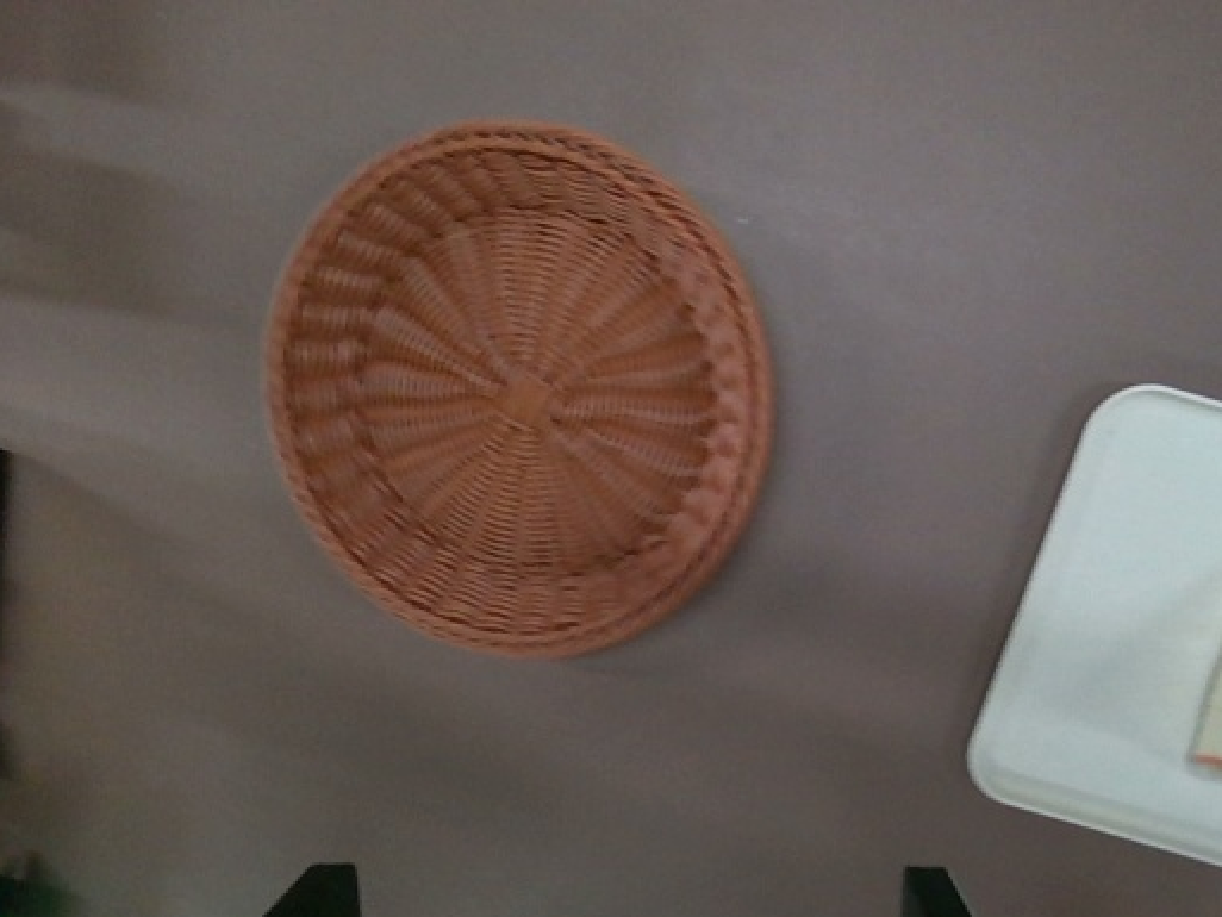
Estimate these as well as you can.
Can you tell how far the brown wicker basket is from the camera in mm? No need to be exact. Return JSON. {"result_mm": 552}
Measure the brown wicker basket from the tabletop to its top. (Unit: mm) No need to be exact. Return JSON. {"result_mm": 60}
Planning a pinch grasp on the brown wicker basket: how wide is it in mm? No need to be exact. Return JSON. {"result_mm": 288}
